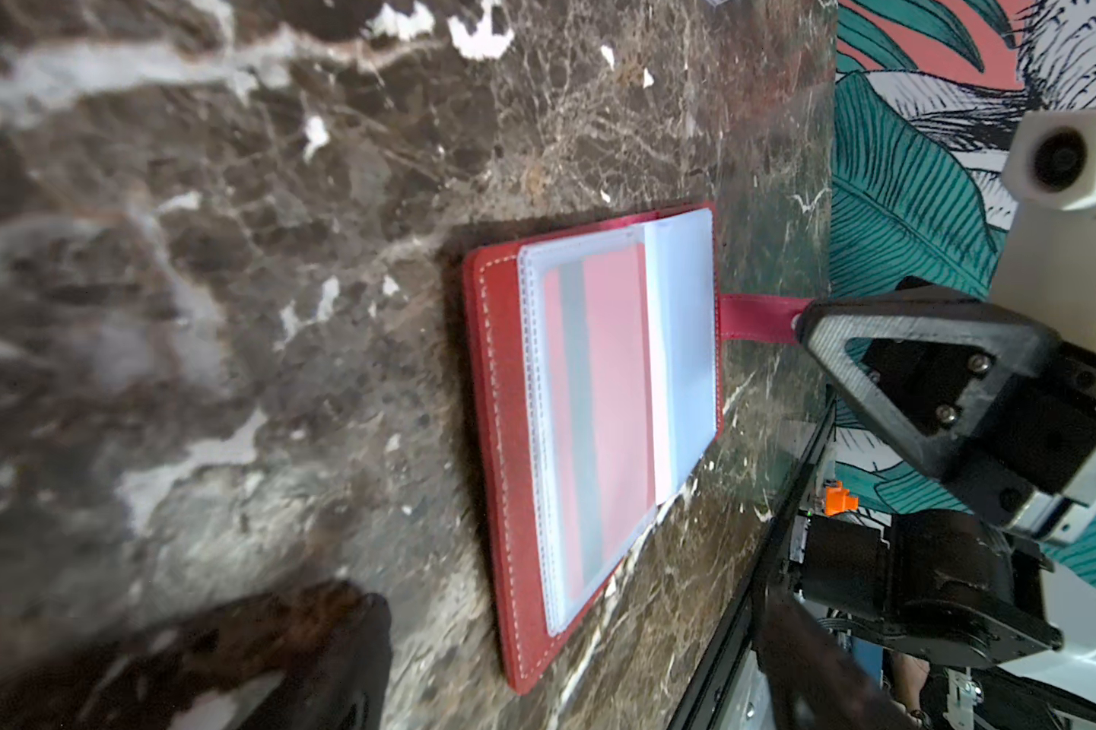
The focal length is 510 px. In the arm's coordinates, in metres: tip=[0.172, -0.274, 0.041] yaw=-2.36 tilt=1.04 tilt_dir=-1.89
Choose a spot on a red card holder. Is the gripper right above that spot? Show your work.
Red card holder: pixel (490, 268)
Where the gripper would land: (441, 573)
Gap right in the image ≈ 0.006 m
Gap up in the image ≈ 0.062 m
Image right, in the arm's axes = (cos(yaw), sin(yaw)) = (cos(-2.36), sin(-2.36)) = (-0.710, -0.704)
Image up, in the arm's axes = (-sin(yaw), cos(yaw)) = (0.704, -0.710)
Move = gap right * image right + gap up * image up = 0.006 * (-0.710, -0.704) + 0.062 * (0.704, -0.710) = (0.039, -0.048) m
Target = tip + move = (0.172, -0.274) + (0.039, -0.048) = (0.211, -0.322) m
Length of the move = sqrt(0.039^2 + (-0.048)^2) = 0.062 m
Lined up (within 0.02 m)? 0.062 >= 0.02, so no
